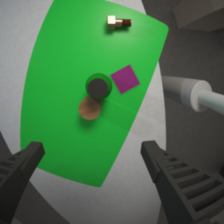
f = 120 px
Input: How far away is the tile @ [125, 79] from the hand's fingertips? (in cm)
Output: Roughly 21.5 cm.
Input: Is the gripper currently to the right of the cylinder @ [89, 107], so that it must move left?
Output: yep
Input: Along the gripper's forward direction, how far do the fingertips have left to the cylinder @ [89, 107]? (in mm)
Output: 153 mm in the pointing direction.
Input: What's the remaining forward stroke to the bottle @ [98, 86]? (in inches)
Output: Still 4.3 in.
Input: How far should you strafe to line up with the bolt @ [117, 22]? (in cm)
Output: Estimate: 3.9 cm right.
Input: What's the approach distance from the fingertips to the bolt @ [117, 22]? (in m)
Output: Estimated 0.182 m.
